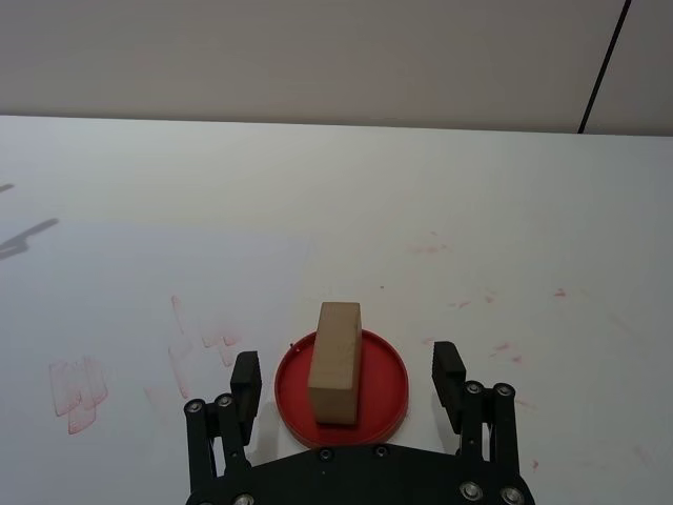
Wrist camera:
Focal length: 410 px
Question: I'd like the distance from the camera to the stamp seen at (334,361).
A: 10.6 cm
B: 18.1 cm
C: 30.9 cm
Answer: B: 18.1 cm

Question: The bare counter seen at (472,188) and the round red dish seen at (289,383): which one is nearer to the camera?
A: the bare counter
B: the round red dish
Answer: B: the round red dish

Question: Which one is less deep in the scene, pixel (569,459) or the paper seen at (136,294)?
A: pixel (569,459)
B: the paper seen at (136,294)
Answer: A: pixel (569,459)

Question: In the actual world, the bare counter seen at (472,188) is how far from pixel (328,34)?
A: 64.6 cm
B: 35.7 cm
C: 19.7 cm
Answer: C: 19.7 cm

Question: Hey, which is nearer the camera, pixel (623,337) or pixel (130,193)?
A: pixel (130,193)
B: pixel (623,337)
Answer: B: pixel (623,337)

Question: So how far away from us is pixel (287,254) in this picture?
A: 29.4 cm
B: 51.5 cm
Answer: A: 29.4 cm

